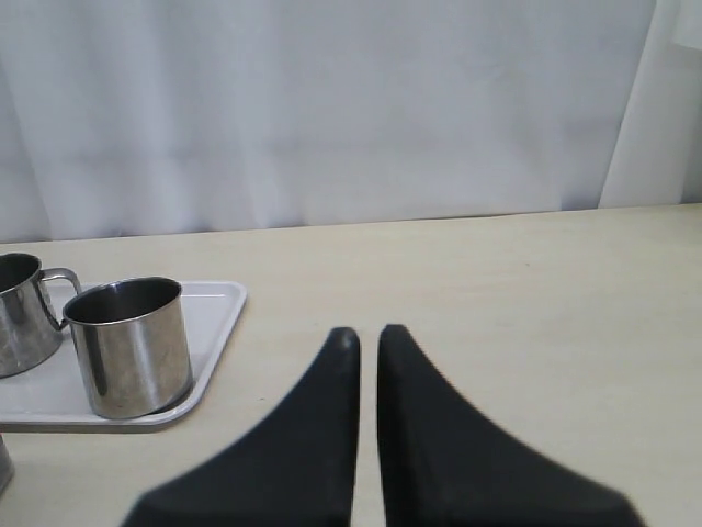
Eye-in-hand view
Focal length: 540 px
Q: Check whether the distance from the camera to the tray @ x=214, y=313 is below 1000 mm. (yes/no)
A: Yes
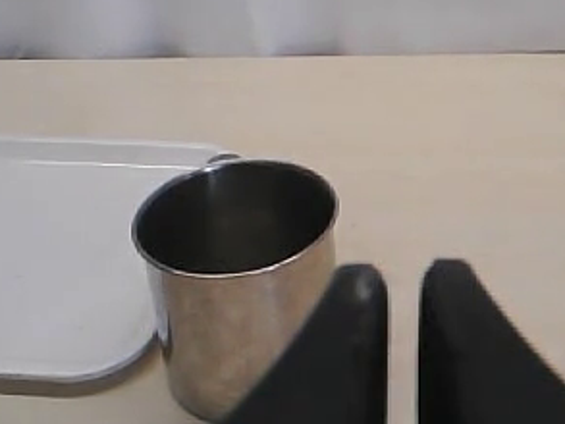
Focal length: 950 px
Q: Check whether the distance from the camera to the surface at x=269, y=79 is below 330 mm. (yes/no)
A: No
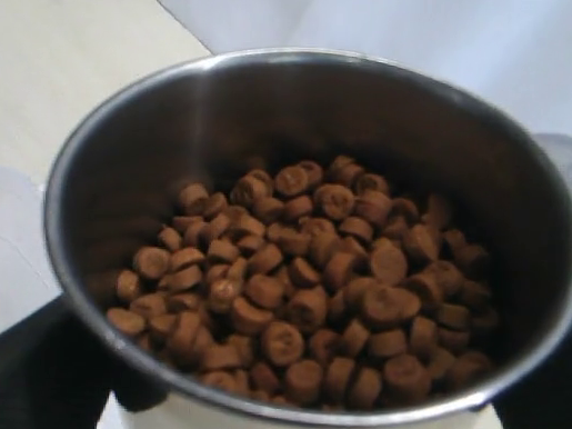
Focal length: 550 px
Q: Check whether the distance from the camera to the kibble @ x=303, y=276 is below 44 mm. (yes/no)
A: No
